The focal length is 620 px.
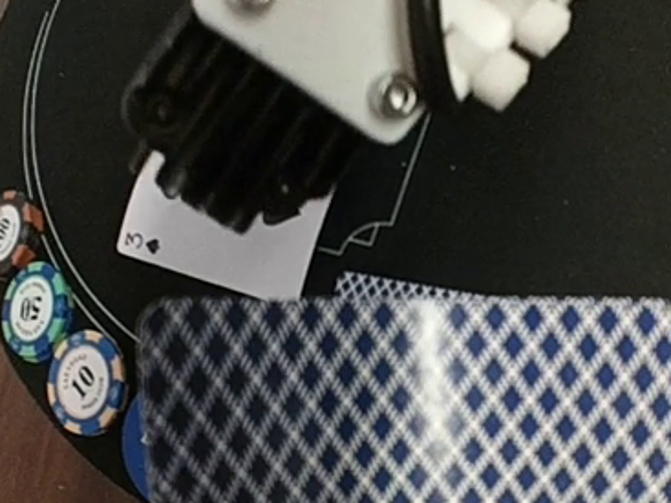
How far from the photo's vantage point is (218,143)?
0.083m

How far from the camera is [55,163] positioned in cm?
26.8

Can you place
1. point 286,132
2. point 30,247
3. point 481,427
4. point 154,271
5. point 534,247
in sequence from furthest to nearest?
point 30,247 → point 154,271 → point 534,247 → point 286,132 → point 481,427

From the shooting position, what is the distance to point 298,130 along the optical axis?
0.086 metres

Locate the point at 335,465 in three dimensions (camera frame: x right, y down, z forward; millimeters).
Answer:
(0, 21, 59)

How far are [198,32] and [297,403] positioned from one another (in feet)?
0.164

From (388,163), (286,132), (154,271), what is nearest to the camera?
(286,132)

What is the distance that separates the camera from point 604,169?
0.185 metres

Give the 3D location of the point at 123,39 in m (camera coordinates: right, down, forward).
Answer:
(-0.105, -0.101, 0.276)

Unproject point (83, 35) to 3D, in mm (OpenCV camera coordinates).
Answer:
(-132, -110, 289)

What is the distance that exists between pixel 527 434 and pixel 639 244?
14.0cm

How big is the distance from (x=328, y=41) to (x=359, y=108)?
0.42 inches

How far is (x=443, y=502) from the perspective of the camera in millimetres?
58

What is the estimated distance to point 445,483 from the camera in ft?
0.191

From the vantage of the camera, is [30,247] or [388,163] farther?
[30,247]

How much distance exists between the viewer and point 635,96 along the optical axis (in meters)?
0.187

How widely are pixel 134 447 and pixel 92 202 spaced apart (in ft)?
0.345

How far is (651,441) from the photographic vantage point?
0.057 m

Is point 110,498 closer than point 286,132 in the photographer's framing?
No

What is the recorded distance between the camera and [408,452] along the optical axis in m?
0.059

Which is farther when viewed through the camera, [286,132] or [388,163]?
[388,163]

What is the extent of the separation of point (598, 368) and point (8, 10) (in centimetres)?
38.8
